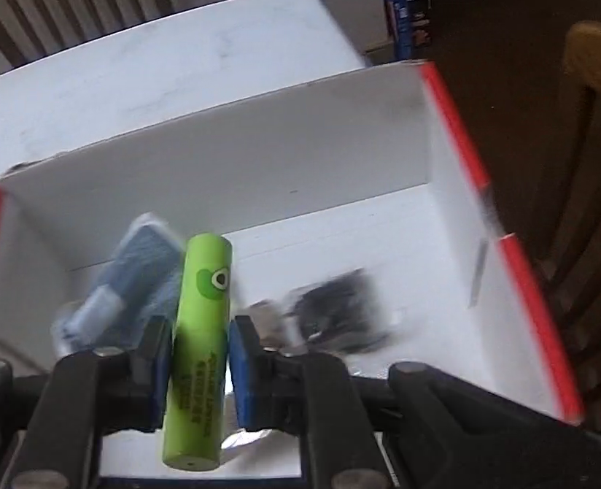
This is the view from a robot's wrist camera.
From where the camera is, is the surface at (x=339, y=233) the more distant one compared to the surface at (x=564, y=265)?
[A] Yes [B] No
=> B
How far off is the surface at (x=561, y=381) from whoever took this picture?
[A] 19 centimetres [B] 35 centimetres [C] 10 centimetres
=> A
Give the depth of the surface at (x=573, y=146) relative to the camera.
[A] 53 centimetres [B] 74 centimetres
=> A
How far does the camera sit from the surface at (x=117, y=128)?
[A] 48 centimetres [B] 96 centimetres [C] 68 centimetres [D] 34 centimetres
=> A
